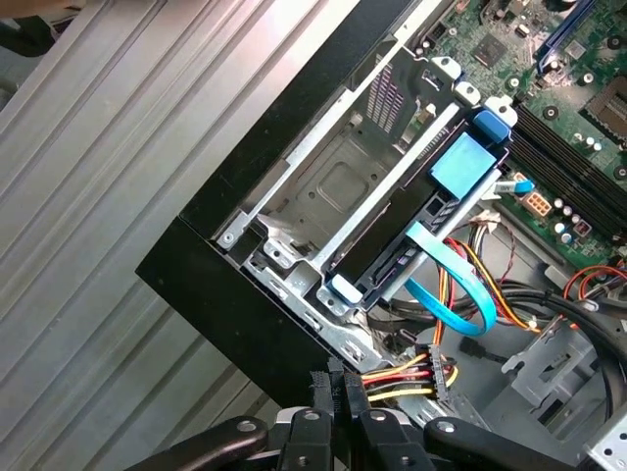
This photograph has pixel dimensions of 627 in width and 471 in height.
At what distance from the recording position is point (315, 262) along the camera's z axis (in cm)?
19.5

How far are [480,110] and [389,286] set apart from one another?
97mm

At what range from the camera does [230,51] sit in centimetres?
35.8

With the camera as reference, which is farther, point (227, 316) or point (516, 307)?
point (516, 307)

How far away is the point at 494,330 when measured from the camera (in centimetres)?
33.5

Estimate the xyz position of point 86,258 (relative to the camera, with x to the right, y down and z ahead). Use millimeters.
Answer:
(-220, 17, 373)

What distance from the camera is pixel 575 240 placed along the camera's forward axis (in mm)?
316

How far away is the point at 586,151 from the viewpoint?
0.314 meters

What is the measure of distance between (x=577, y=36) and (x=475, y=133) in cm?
22.1

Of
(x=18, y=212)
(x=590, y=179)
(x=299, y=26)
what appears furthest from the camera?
(x=18, y=212)

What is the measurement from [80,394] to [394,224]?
359mm

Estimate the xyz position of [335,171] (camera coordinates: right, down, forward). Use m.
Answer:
(0.020, -0.062, 0.346)

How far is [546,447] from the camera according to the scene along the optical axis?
0.807 ft

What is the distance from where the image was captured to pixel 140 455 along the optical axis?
0.369 metres

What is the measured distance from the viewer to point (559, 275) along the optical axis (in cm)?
32.1

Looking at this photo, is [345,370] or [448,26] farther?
[448,26]

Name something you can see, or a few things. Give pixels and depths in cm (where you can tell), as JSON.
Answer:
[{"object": "disk", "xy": [393, 260], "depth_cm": 19.6}, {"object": "drive cage", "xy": [332, 185], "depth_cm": 34.6}, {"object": "looping blue cable", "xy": [486, 305]}]

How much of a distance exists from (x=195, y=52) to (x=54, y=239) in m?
0.227
